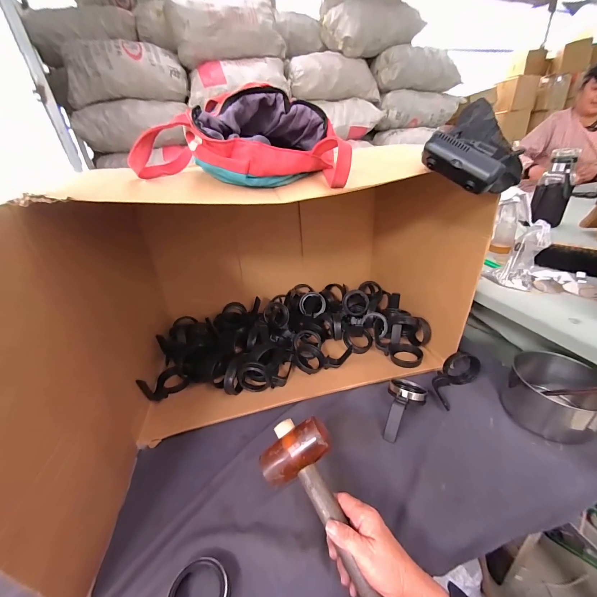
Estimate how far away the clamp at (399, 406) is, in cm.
53.1
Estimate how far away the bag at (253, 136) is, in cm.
43.6
